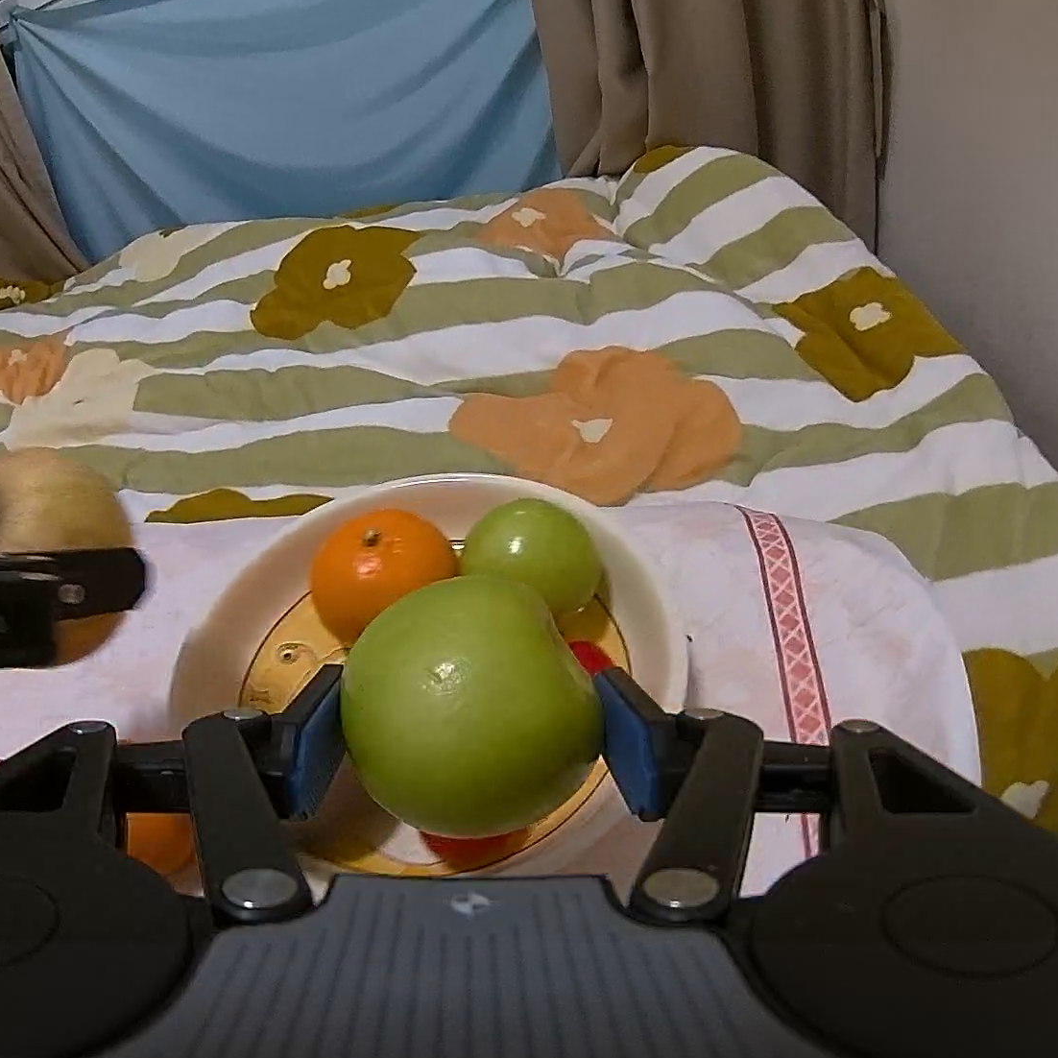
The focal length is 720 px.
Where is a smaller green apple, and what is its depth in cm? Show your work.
Position in the image: (535, 550)
Endpoints: (477, 522), (602, 587)
Size in pixels = √((602 - 477)² + (587 - 522)²) = 141 px
True size ≈ 5.5 cm
Depth = focal length × true size / size in pixels = 720 × 5.5 / 141 = 28.1 cm
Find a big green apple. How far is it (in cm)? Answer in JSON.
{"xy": [472, 704], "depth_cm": 11.2}
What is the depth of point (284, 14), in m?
1.16
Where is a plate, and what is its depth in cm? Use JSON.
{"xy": [228, 613], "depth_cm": 30.1}
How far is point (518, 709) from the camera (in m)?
0.11
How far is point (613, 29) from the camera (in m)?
0.92
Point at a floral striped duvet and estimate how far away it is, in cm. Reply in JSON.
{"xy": [458, 344], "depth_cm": 79.7}
